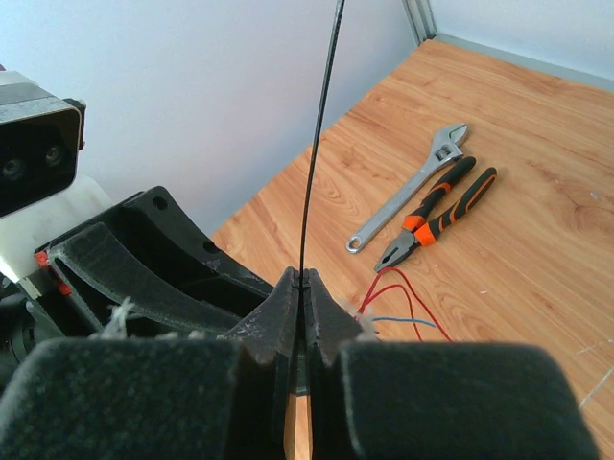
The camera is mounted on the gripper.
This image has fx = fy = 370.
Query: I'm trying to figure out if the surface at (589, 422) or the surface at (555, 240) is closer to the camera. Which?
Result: The surface at (589, 422).
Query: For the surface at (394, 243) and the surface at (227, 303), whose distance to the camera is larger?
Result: The surface at (394, 243).
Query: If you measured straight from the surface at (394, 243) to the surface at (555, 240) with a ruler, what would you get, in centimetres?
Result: ~17.9 centimetres.
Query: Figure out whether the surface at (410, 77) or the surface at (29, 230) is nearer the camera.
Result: The surface at (29, 230).
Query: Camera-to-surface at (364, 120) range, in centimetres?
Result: ~67.4 centimetres.
